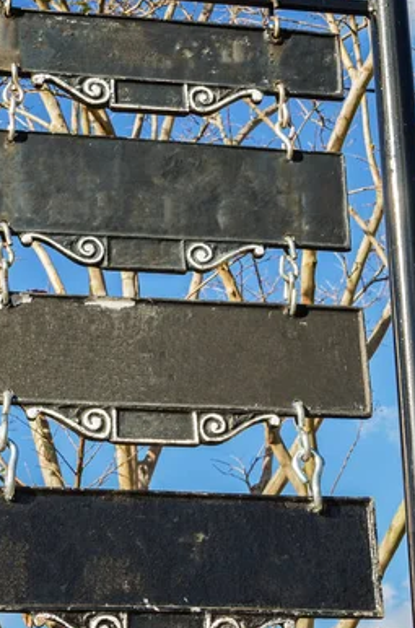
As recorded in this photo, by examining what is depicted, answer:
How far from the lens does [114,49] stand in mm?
2650

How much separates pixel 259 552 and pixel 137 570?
0.22 meters

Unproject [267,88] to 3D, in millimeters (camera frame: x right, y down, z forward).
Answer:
(128, -479, 2667)

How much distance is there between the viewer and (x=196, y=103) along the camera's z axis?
2.63 meters

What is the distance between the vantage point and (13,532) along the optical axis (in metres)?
2.14

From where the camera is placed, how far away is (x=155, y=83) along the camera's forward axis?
2.64 m

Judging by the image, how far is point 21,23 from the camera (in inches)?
103

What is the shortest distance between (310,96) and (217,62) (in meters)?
0.21

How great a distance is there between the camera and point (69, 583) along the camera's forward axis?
7.04ft

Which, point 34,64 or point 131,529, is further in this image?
point 34,64

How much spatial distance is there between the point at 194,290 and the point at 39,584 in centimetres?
686

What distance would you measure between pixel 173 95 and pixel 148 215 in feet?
1.06

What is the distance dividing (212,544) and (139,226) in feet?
2.10

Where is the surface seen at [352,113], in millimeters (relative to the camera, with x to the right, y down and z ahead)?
(987, -1370, 8571)

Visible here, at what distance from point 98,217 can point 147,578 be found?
0.71 m

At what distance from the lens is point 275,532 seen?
7.36 ft

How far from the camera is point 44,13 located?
2644 mm

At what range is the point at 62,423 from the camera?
225 cm

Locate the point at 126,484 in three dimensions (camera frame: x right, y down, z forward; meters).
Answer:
(-0.54, 1.14, 8.41)
